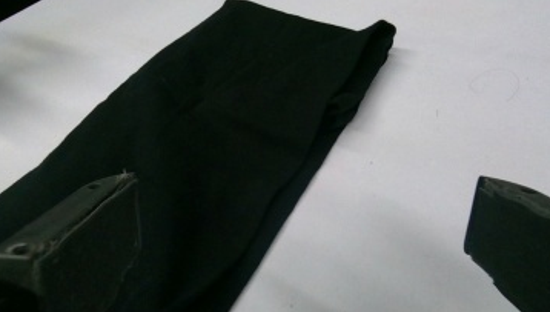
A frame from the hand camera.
Between the surface at [492, 134] and the surface at [383, 22], the one more in the foreground is the surface at [492, 134].
Between the surface at [390, 136] and the surface at [297, 77], the one more in the foreground is the surface at [390, 136].
Between the surface at [166, 100] and the surface at [13, 109], the one more in the foreground is the surface at [166, 100].
The estimated depth of the surface at [420, 0] from the camera is 320 millimetres.
Straight-line distance, the surface at [492, 134] to the surface at [166, 100]: 238 millimetres.
